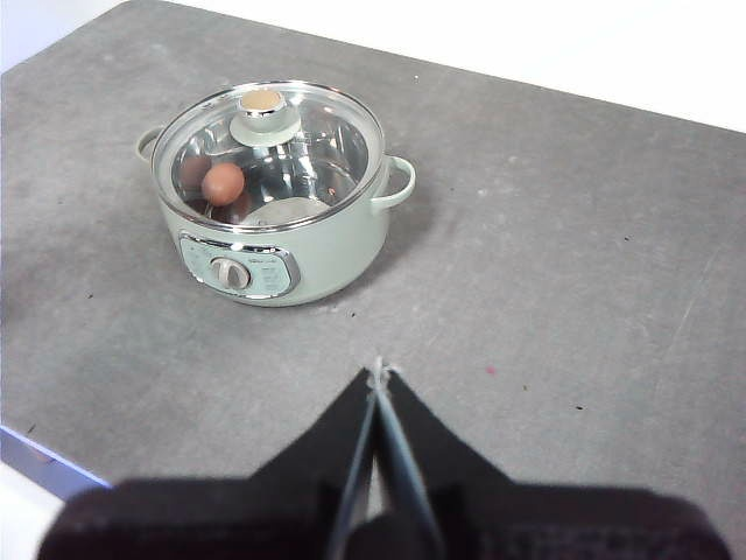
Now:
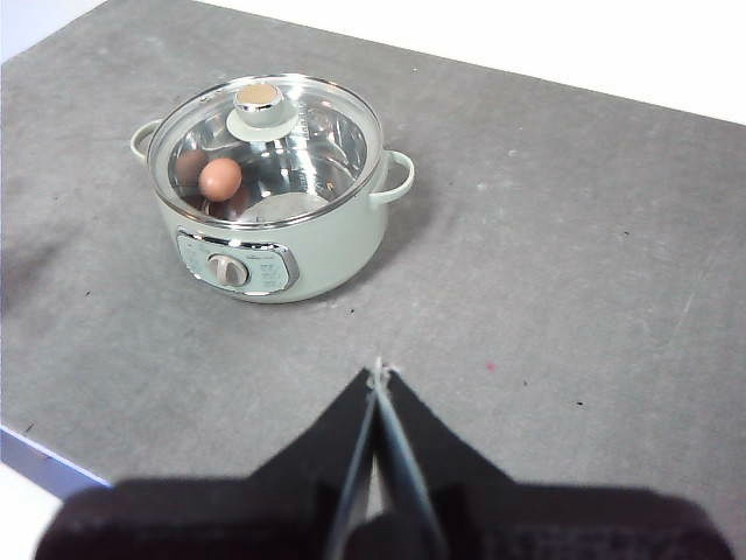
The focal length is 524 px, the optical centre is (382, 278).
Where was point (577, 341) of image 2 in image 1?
[577, 346]
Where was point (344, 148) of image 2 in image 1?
[346, 154]
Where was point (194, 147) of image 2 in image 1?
[197, 152]
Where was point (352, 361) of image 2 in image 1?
[353, 364]
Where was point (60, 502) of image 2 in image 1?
[61, 502]
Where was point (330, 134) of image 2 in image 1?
[332, 140]
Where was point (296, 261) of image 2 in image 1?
[298, 265]
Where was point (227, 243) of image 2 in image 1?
[230, 246]
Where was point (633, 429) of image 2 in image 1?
[633, 434]
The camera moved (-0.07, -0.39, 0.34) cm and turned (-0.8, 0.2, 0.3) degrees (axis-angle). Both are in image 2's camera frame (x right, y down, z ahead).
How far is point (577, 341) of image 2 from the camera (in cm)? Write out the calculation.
In image 1: (577, 346)
Lens distortion: small
Corrected for the turn = (577, 346) rotated by (0.8, -0.2, -0.3) degrees = (575, 337)
Parallax in y = 337 - 341 = -4 px, too small to triangulate
Estimated depth: about 54.4 cm
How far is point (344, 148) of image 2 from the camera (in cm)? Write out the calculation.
In image 1: (346, 154)
Lens distortion: small
Corrected for the turn = (346, 154) rotated by (0.8, -0.2, -0.3) degrees = (343, 146)
Parallax in y = 146 - 148 = -2 px, too small to triangulate
Estimated depth: about 58.5 cm
